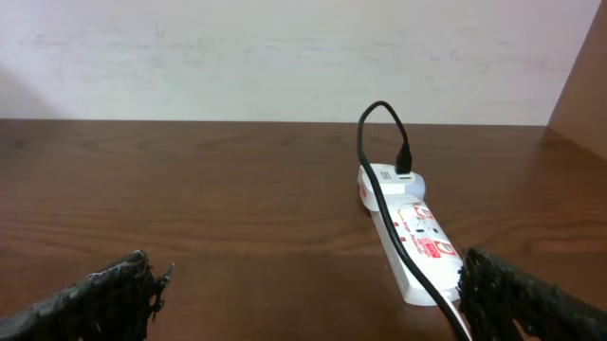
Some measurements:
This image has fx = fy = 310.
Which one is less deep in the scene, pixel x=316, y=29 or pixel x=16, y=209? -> pixel x=16, y=209
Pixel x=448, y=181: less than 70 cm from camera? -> yes
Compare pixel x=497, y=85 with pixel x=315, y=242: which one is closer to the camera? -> pixel x=315, y=242
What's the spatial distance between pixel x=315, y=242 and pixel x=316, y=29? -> approx. 38 cm
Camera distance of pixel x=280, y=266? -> approx. 31 cm
